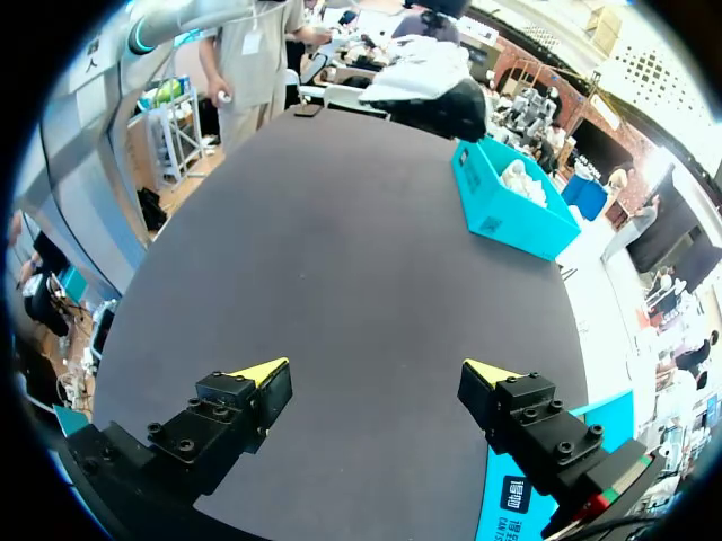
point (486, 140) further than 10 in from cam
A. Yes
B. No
A. Yes
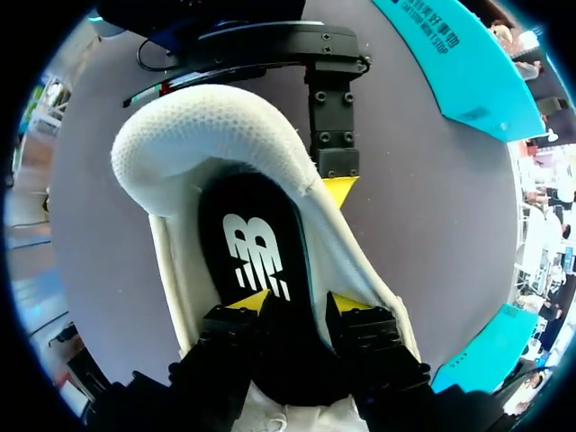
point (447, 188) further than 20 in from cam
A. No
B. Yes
A. No
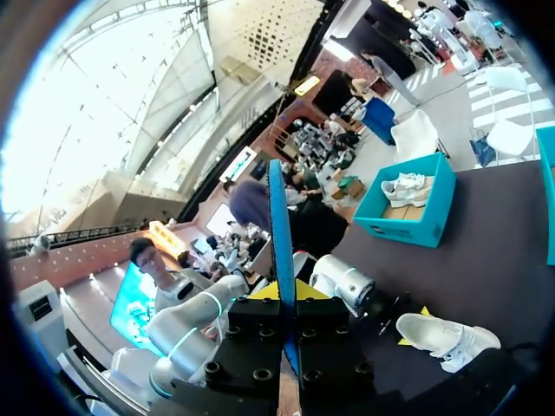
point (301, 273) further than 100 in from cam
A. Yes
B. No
B. No
